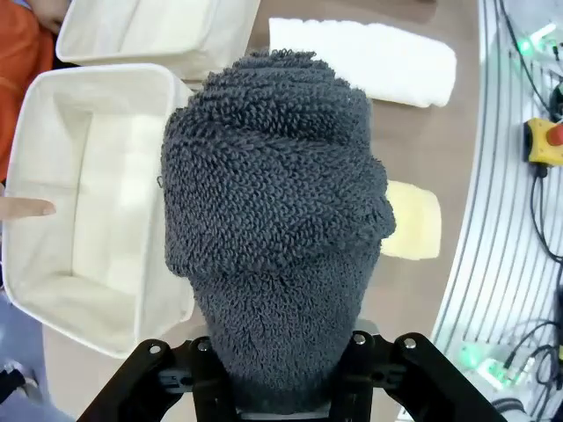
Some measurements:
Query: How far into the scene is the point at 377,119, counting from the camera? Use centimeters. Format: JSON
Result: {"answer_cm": 36.9}
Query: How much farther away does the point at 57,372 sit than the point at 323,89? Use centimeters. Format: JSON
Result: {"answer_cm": 36.3}
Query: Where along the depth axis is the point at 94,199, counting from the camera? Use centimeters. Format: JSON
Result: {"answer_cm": 40.6}
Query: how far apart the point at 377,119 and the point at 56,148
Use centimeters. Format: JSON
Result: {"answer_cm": 41.6}
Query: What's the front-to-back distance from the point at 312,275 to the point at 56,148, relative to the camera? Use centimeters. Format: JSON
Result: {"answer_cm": 25.8}
